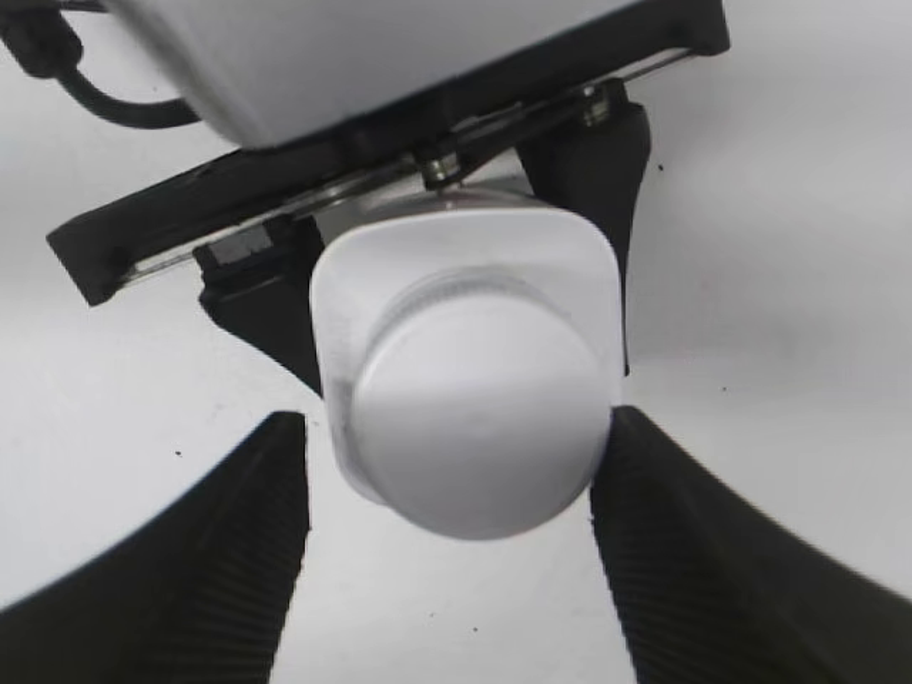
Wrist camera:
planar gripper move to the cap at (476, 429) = 3 millimetres to the right, then 17 millimetres up
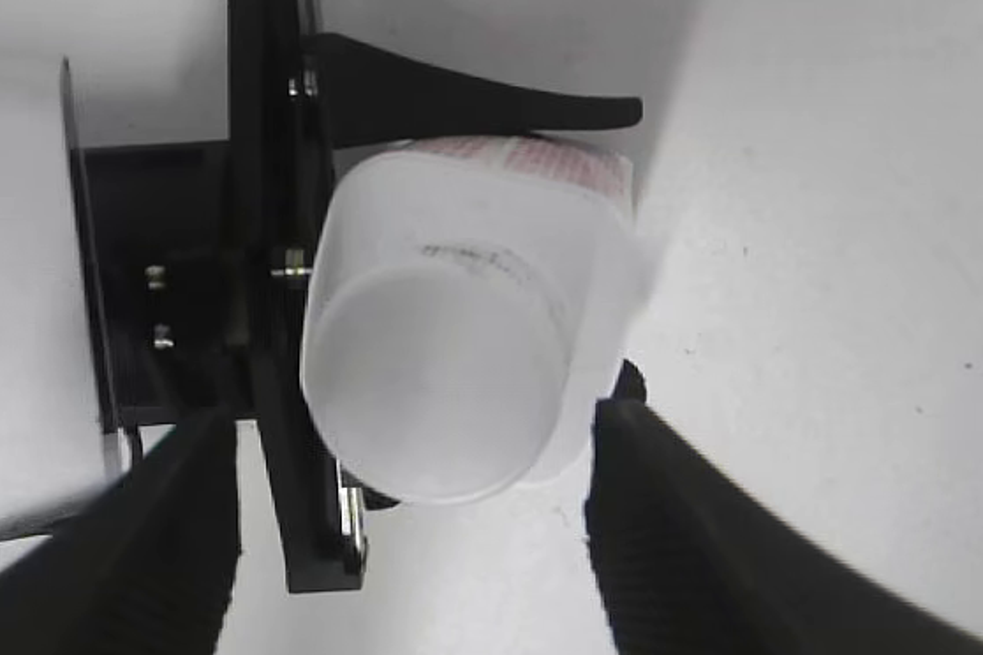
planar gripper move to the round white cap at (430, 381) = 2 millimetres to the right, then 9 millimetres up
